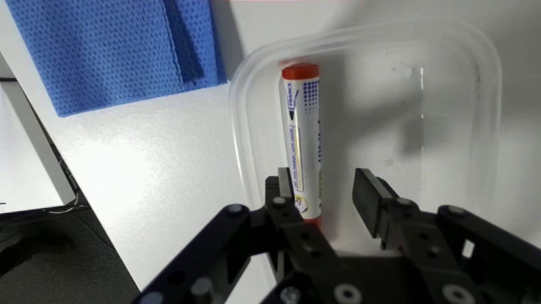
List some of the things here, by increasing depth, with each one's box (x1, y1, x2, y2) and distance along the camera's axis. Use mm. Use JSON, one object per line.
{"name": "white and red marker", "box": [281, 63, 321, 227], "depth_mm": 176}
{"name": "clear plastic container", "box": [230, 19, 501, 253], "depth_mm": 185}
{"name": "blue cloth", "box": [6, 0, 227, 117], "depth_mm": 205}

